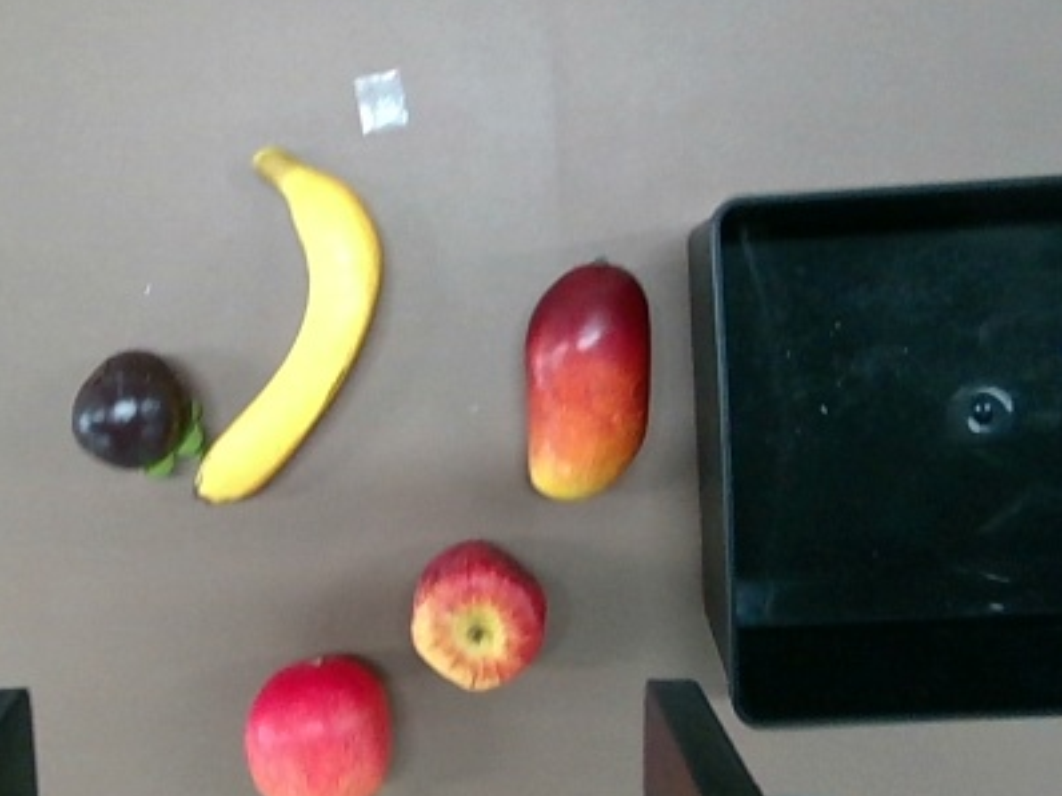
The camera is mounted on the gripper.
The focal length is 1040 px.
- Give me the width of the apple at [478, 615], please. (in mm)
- About 69 millimeters
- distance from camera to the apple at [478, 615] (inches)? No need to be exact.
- About 20 inches
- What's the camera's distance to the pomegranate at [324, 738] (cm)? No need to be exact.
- About 51 centimeters
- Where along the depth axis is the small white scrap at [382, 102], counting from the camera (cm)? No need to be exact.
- About 55 centimeters
